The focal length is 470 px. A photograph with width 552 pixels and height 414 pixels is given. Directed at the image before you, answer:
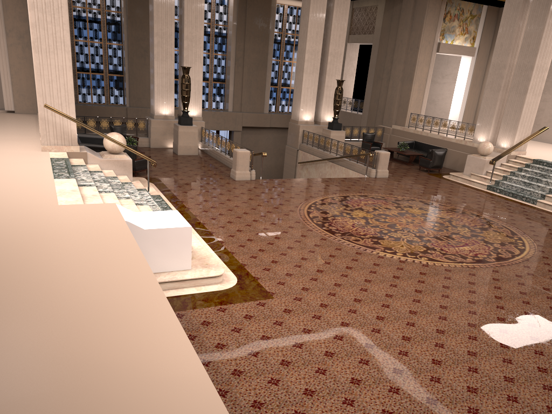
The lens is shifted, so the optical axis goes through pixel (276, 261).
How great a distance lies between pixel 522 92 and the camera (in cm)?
1536

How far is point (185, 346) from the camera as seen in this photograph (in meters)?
3.64

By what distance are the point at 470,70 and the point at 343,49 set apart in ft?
23.4

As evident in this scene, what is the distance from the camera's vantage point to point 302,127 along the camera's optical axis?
19086mm

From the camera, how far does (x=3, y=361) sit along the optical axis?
10.7 feet

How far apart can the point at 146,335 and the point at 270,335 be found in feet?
7.40

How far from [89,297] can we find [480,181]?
46.6 feet

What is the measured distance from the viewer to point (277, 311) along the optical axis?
20.8ft

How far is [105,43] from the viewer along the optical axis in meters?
21.7

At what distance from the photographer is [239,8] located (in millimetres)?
23016

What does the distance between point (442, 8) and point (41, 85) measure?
17.4m

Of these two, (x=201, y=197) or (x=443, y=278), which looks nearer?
(x=443, y=278)

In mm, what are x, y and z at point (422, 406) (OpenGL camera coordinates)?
(1467, -1450, -4743)

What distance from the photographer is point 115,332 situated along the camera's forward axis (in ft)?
12.3

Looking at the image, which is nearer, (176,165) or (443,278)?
(443,278)

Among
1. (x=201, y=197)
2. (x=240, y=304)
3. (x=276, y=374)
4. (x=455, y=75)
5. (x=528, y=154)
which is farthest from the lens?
(x=455, y=75)

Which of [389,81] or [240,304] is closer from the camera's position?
[240,304]

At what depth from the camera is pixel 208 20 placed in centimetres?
2322

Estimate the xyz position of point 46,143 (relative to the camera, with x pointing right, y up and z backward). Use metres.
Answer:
(-4.80, 2.46, -9.91)

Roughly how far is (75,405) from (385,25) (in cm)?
2250

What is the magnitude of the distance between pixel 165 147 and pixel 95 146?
4456mm

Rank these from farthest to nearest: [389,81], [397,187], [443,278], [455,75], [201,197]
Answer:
1. [455,75]
2. [389,81]
3. [397,187]
4. [201,197]
5. [443,278]

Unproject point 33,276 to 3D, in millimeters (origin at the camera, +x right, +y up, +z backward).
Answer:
(-2305, -145, -4518)
